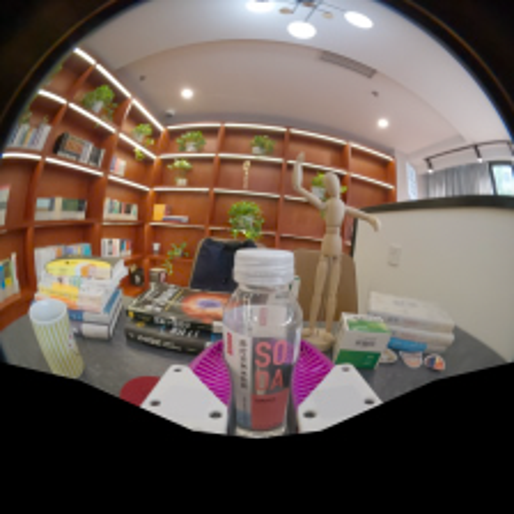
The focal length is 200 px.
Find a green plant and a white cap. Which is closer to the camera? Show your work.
Green plant: pixel (244, 219), depth: about 211.0 cm
White cap: pixel (253, 267), depth: about 9.8 cm
Compare the depths: 9.8 < 211.0
Closer: white cap
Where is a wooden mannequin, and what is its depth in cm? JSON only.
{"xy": [329, 265], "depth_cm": 35.6}
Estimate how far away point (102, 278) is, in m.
0.315
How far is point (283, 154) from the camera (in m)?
2.149
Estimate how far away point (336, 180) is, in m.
0.313
